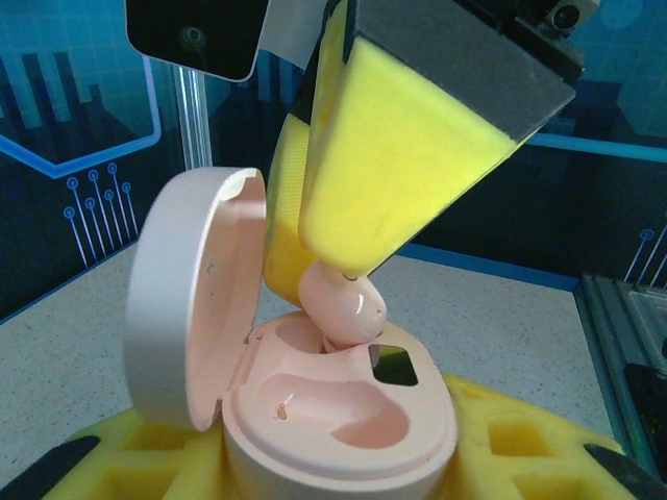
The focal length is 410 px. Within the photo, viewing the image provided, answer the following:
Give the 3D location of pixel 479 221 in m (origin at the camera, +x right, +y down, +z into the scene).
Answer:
(0.248, -0.047, 0.684)

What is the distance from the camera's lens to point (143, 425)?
0.065m

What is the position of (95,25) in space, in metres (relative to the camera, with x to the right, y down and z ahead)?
(-0.334, -0.314, 0.563)

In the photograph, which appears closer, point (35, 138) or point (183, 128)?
point (35, 138)

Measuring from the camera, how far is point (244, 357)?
76 millimetres

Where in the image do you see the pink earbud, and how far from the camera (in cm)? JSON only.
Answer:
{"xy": [344, 308], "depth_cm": 8.2}

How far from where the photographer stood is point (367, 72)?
67 mm

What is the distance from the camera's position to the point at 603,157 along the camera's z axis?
0.579 metres

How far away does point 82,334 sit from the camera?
1.616ft

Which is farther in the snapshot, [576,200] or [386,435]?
[576,200]

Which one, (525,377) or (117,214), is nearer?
(525,377)

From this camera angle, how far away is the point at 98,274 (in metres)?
0.603

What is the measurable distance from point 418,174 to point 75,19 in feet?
2.158

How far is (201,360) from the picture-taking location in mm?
60

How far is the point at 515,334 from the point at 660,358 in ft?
0.560

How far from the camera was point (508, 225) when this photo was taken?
67.2 centimetres

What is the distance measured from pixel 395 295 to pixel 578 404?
0.256m

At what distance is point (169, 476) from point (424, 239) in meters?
0.709
